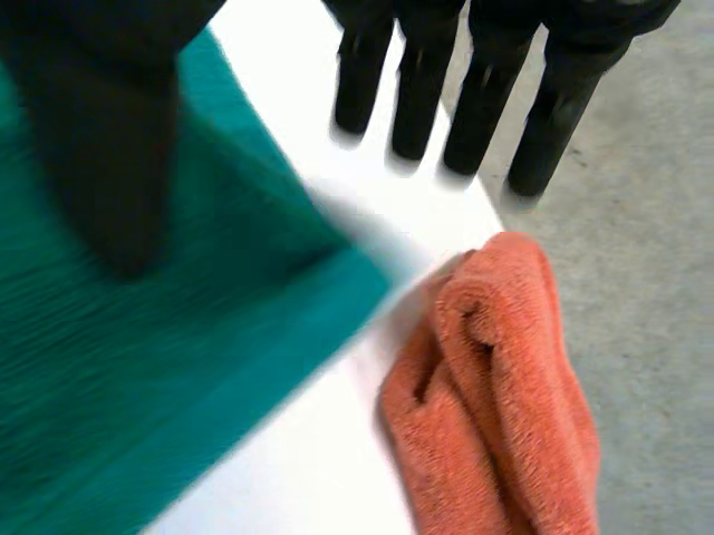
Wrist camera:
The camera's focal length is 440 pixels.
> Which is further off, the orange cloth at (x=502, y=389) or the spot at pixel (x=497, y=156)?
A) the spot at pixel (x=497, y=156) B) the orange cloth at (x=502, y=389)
A
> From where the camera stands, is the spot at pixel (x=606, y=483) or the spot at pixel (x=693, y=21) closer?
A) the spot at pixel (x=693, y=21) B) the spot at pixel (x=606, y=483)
A
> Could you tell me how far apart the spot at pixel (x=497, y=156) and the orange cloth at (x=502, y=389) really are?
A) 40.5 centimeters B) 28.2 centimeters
A
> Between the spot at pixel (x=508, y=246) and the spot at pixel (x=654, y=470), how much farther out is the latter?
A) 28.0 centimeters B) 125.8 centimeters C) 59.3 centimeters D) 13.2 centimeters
A
